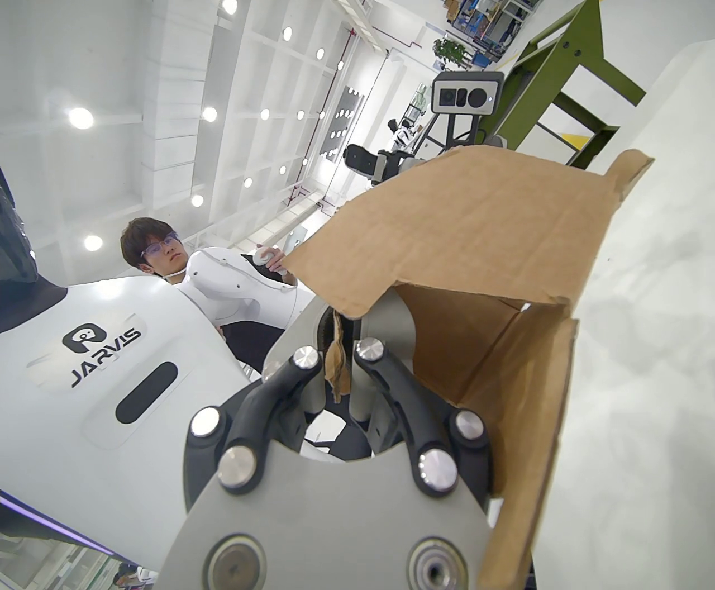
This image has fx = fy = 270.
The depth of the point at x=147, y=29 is 2.83m.
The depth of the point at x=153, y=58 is 2.99m.
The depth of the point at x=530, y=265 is 0.08m.
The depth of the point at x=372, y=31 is 5.73m.
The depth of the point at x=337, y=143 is 6.53m.
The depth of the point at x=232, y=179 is 5.15m.
